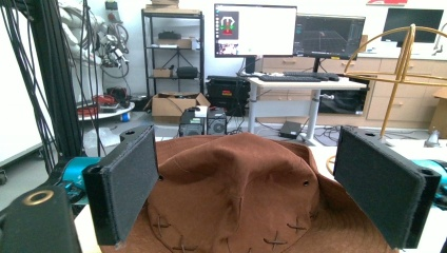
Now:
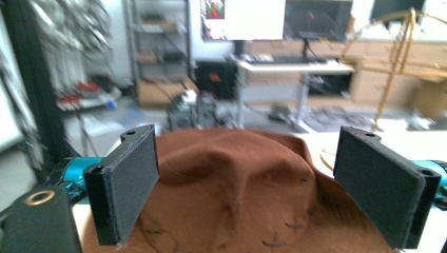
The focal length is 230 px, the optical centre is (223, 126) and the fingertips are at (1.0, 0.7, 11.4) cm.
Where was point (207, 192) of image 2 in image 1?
[211, 189]
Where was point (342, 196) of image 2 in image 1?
[343, 199]
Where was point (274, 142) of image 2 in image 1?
[277, 144]
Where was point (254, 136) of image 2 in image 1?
[258, 138]
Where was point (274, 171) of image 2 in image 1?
[277, 171]
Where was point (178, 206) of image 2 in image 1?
[184, 201]
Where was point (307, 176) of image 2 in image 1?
[309, 179]
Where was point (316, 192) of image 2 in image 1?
[319, 196]
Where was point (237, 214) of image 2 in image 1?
[239, 209]
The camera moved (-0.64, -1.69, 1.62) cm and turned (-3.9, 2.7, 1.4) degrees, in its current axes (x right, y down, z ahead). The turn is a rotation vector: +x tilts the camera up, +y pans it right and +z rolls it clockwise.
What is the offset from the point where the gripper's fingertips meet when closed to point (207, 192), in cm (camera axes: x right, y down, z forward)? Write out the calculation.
Same point in image 1: (211, 189)
Lens distortion: small
With the camera's turn undone = (211, 189) rotated by (3.9, -2.7, -1.4) degrees = (202, 173)
Disparity in y = 173 − 192 = -19 px
Pixels from centre = 173 − 126 = 47 px
Depth = (focal length × move down − pixels from centre × move ahead) / disparity = (230 × (-1.69) − 47 × 1.62) / (-19) = (-388.7 − 76.14) / (-19) = -464.84 / (-19) = 24.5 cm
Right of the camera = (x − centre x) × depth / focal length = (207 − 223) × 24.5 / 230 = -1.7 cm
Down from the camera = (y − centre y) × depth / focal length = (192 − 126) × 24.5 / 230 = 7.0 cm
From the fingertips = (right, down, depth) − fingertips = (-1.7, 7.0, 24.5) − (1.0, 0.7, 11.4) = (-2.7, 6.3, 13.1) cm
Between the fingers? no
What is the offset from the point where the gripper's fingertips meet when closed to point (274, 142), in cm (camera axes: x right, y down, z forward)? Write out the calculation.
Same point in image 1: (277, 144)
Lens distortion: small
With the camera's turn undone = (277, 144) rotated by (3.9, -2.7, -1.4) degrees = (266, 127)
Disparity in y = 127 − 142 = -15 px
Pixels from centre = 127 − 126 = 1 px
Depth = (focal length × move down − pixels from centre × move ahead) / disparity = (230 × (-1.69) − 1 × 1.62) / (-15) = (-388.7 − 1.62) / (-15) = -390.32 / (-15) = 26.0 cm
Right of the camera = (x − centre x) × depth / focal length = (274 − 223) × 26.0 / 230 = 5.8 cm
Down from the camera = (y − centre y) × depth / focal length = (142 − 126) × 26.0 / 230 = 1.8 cm
From the fingertips = (right, down, depth) − fingertips = (5.8, 1.8, 26.0) − (1.0, 0.7, 11.4) = (4.8, 1.1, 14.6) cm
Between the fingers? no
